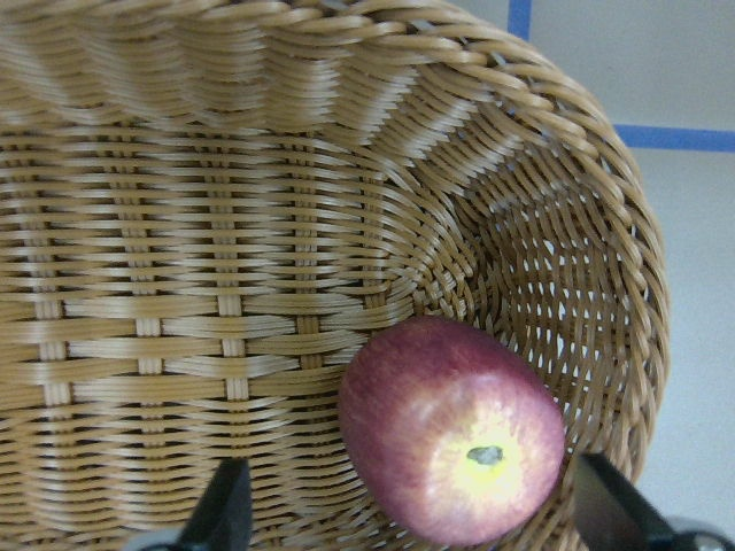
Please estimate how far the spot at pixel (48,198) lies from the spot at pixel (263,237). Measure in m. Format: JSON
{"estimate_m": 0.075}

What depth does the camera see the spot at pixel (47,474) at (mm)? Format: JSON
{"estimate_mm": 205}

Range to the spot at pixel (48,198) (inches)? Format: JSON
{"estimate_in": 7.3}

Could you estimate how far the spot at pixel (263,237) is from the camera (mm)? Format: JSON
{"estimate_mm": 207}

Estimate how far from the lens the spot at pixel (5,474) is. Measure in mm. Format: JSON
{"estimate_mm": 203}

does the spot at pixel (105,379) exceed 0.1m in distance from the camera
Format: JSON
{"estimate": true}

